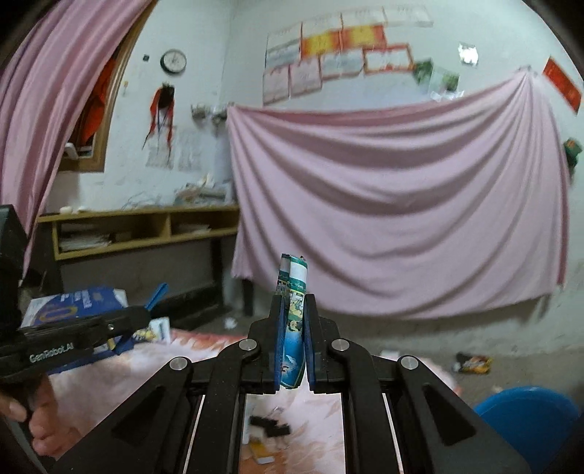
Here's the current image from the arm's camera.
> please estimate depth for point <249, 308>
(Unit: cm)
137.5 centimeters.
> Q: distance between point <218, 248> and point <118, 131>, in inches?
39.5 inches.
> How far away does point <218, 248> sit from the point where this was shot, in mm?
1473 millimeters.
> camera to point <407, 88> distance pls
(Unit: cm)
77.2 centimeters.
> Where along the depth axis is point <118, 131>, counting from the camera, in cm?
80.7 centimeters.
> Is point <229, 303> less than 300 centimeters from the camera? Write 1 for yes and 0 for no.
1
